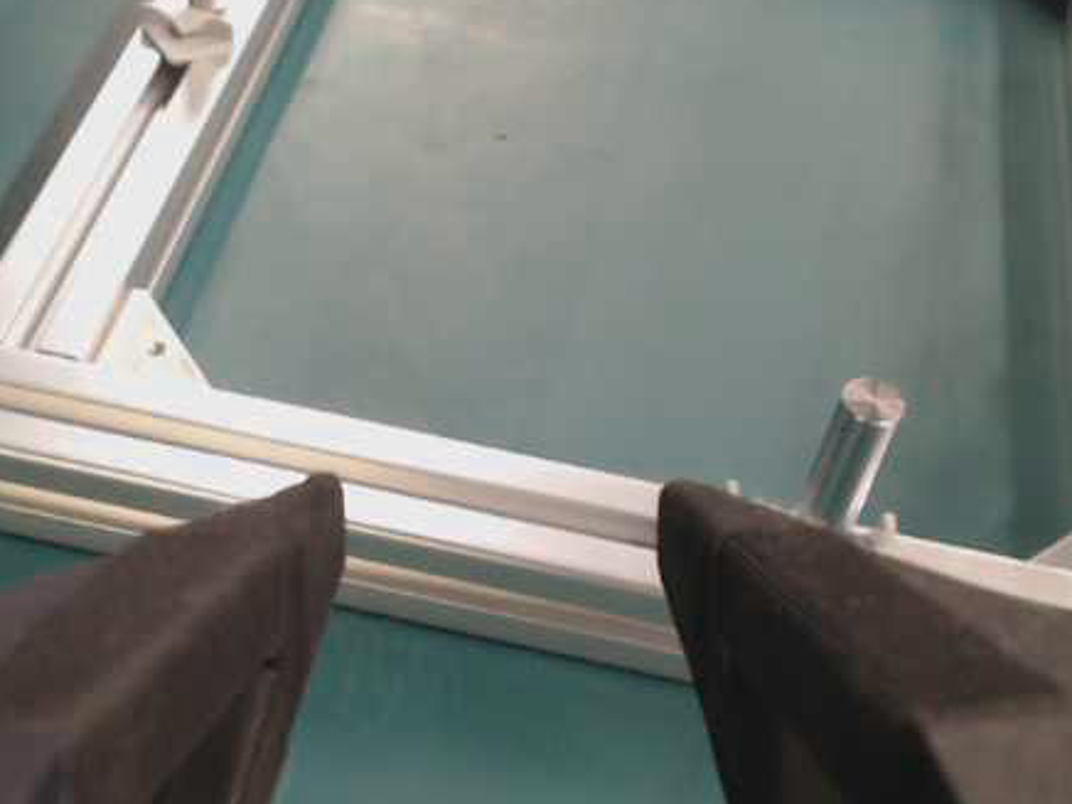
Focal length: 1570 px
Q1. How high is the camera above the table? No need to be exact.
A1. The camera is at 0.29m.

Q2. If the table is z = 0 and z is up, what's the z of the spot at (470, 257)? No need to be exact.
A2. It's 0.00m up.

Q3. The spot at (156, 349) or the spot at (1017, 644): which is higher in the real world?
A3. The spot at (1017, 644) is higher.

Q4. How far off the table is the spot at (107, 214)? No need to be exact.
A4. It's 0.02m up.

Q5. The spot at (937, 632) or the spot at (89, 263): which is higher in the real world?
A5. It's the spot at (937, 632).

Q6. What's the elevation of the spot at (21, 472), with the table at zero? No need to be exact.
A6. Its height is 0.02m.

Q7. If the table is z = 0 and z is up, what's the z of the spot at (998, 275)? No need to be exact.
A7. Its height is 0.00m.

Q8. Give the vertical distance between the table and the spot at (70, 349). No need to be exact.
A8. Its height is 0.02m.

